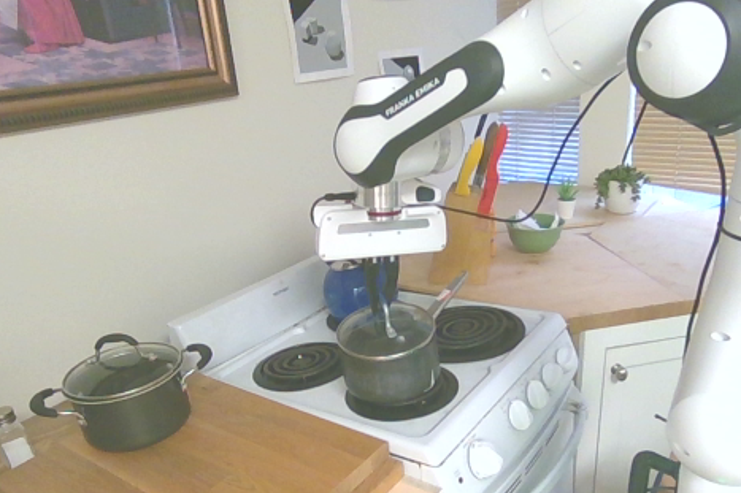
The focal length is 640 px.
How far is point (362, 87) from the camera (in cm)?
86.2
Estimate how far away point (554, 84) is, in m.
0.64
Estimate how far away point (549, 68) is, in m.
0.63
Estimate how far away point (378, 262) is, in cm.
96.5
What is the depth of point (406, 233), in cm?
95.4
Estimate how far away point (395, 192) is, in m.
0.90
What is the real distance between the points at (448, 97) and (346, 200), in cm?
28.9
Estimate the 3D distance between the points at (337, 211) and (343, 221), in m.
0.02
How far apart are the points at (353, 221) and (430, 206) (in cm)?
11.8
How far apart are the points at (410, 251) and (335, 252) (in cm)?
11.5
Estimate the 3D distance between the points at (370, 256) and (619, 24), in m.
0.48
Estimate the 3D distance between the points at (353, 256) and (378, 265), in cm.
4.6
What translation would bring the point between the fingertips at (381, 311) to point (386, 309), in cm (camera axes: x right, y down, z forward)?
0.8, -0.2, -1.1
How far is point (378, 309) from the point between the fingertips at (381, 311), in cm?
1.6
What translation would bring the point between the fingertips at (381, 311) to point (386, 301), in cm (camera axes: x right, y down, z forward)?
0.8, -1.5, -1.6
